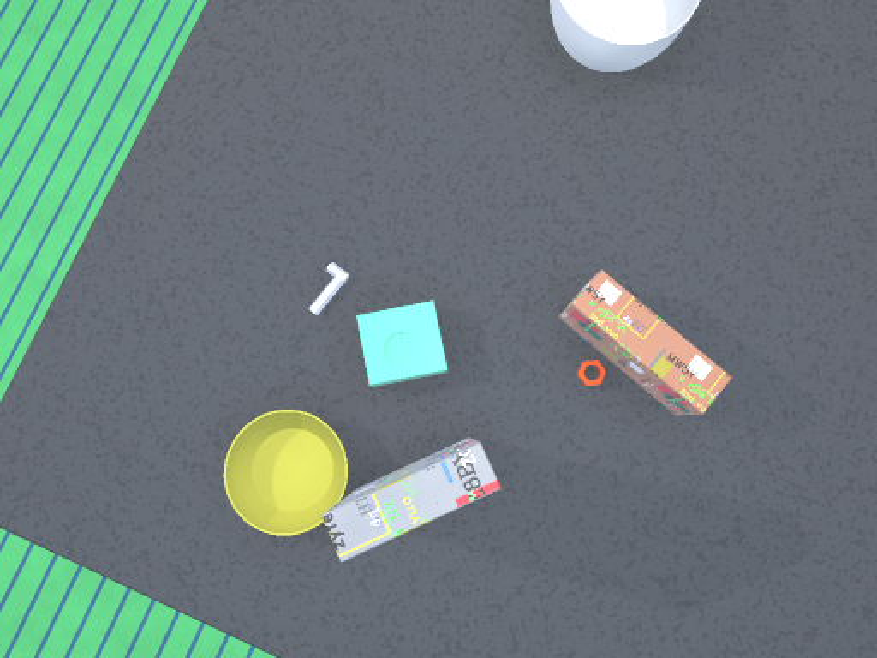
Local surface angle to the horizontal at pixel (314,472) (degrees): 0°
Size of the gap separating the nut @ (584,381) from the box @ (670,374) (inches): 0.3 inches
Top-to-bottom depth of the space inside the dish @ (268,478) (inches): 1.0 inches
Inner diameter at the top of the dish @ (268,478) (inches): 3.6 inches
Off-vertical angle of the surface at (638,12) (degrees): 90°
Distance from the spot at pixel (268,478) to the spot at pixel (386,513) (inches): 7.7 inches
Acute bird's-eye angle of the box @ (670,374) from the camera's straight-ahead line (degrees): 47°
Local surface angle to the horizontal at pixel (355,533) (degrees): 0°
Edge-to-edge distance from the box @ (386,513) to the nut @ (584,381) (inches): 3.9 inches
